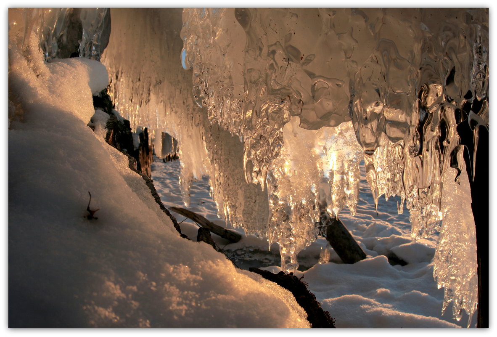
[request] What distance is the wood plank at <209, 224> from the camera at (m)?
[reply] 2.51
